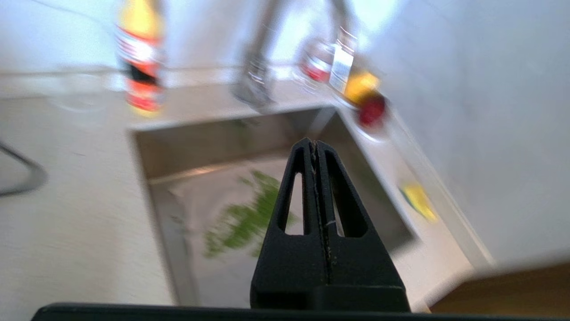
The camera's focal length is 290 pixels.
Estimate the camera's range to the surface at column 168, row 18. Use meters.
Around 0.480 m.
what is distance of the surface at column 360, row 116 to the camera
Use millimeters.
Roughly 766 mm.
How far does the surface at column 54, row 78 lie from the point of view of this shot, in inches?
Approximately 19.2 in.
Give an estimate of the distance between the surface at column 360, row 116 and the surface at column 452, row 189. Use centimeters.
That's roughly 29.2 cm.
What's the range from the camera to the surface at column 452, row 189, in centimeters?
71.2 cm from the camera.
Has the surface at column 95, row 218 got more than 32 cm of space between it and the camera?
yes
